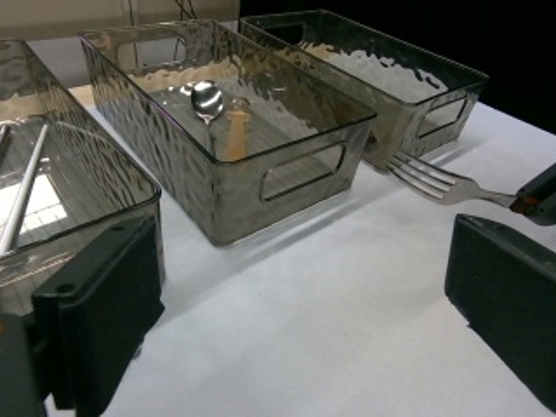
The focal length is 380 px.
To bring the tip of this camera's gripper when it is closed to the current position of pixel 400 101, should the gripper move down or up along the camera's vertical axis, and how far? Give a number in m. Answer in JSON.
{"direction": "up", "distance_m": 0.102}

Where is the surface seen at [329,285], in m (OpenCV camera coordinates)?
(0.036, 0.054, 0.264)

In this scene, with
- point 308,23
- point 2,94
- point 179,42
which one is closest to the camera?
point 2,94

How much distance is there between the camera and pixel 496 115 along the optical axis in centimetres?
52.4

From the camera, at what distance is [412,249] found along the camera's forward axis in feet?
0.993

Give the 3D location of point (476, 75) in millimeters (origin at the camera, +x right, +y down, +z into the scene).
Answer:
(220, -147, 416)

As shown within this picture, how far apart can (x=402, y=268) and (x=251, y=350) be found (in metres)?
0.132

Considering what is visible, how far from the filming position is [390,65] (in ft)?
1.622

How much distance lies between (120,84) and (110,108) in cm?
5.8

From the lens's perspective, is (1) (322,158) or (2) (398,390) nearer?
(2) (398,390)

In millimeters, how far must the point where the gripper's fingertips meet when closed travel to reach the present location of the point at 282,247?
174

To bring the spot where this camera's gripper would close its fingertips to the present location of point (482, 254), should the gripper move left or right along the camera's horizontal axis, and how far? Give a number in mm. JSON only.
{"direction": "right", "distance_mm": 38}

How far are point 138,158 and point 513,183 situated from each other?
14.96 inches

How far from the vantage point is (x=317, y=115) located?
359 millimetres

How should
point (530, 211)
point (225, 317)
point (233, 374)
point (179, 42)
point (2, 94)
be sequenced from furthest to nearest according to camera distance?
point (179, 42) > point (2, 94) > point (530, 211) > point (225, 317) > point (233, 374)

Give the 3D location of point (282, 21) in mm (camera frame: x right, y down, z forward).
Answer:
(6, -255, 514)

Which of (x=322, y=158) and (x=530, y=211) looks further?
(x=322, y=158)

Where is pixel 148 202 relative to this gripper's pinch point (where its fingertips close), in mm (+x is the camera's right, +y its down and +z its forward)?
(-75, -11, 81)

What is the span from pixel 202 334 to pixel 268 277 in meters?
0.061

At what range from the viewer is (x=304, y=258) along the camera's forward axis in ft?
0.922

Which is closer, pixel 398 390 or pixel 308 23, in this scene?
pixel 398 390

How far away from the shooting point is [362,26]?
508 mm

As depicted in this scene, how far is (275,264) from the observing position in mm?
273

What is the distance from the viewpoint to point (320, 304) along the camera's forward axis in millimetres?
252

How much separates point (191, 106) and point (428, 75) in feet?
0.942

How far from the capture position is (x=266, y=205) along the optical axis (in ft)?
0.921

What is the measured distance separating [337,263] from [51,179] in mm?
242
